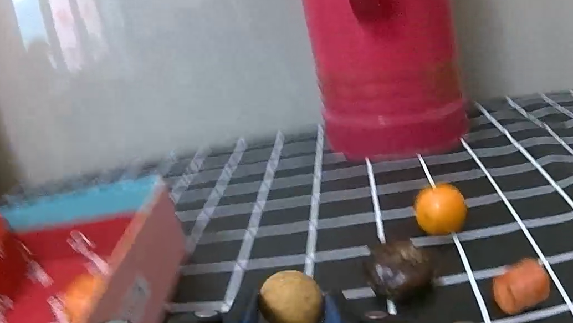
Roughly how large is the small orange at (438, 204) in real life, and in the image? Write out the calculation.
Real size ≈ 3.1 cm
Endpoints: (434, 186), (446, 234)
Size in pixels = √((446 - 434)² + (234 - 186)²) = 49 px
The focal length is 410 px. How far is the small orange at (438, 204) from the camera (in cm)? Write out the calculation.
Distance from the camera = focal length · real size / size in pixels = 410 · 3.1 / 49 = 25.9 cm
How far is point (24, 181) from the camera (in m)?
0.582
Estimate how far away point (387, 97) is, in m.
0.344
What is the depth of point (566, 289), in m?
0.181
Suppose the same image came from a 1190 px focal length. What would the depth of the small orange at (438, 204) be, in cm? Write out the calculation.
Distance from the camera = focal length · real size / size in pixels = 1190 · 3.1 / 49 = 75.3 cm
